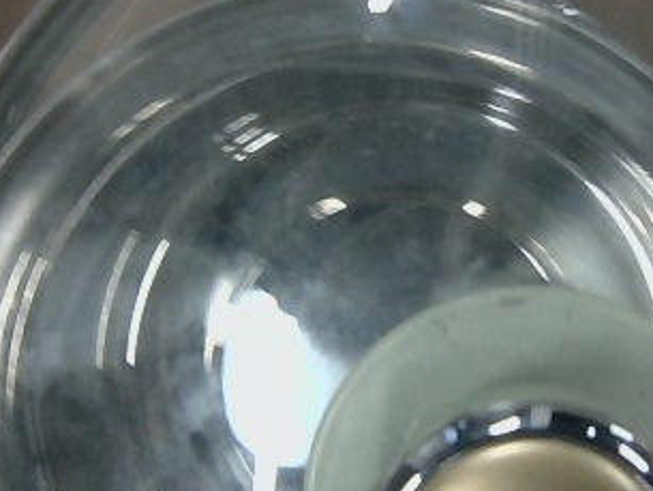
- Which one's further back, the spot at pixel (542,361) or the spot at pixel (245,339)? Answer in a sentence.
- That's the spot at pixel (245,339).
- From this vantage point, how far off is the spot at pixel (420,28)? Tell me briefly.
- Roughly 20.9 centimetres from the viewpoint.
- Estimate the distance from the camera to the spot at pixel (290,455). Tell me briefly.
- Close to 21.9 centimetres.
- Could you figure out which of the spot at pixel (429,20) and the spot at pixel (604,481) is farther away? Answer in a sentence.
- It would be the spot at pixel (429,20).
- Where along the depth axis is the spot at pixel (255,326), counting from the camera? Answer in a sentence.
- That's 22.3 centimetres.
